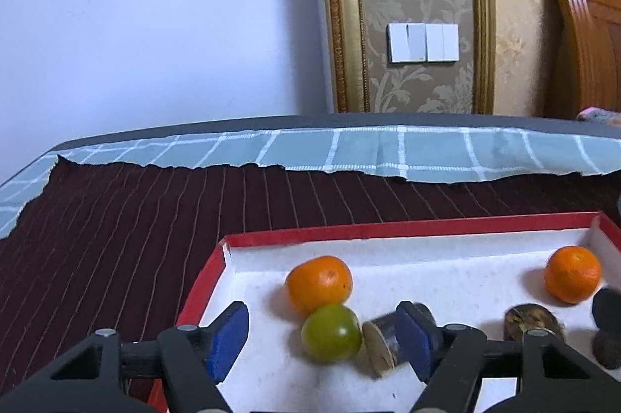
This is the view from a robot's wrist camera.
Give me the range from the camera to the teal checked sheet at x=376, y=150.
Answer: 46.9 cm
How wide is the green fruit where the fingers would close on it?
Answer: 3.4 cm
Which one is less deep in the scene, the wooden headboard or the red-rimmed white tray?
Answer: The red-rimmed white tray
